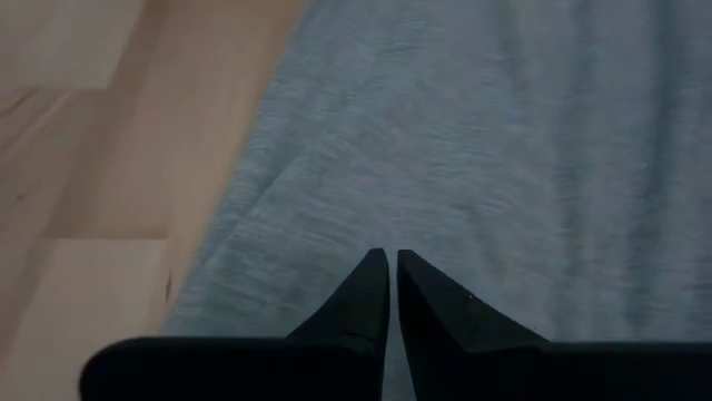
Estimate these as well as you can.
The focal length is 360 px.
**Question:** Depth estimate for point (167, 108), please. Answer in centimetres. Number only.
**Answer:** 17.1

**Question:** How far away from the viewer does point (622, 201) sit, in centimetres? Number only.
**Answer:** 16.3

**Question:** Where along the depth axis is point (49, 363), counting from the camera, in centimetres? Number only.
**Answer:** 11.6

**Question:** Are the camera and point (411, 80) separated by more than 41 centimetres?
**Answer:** No.

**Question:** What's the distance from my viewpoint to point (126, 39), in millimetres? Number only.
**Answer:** 191

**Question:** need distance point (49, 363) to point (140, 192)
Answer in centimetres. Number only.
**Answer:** 6.6

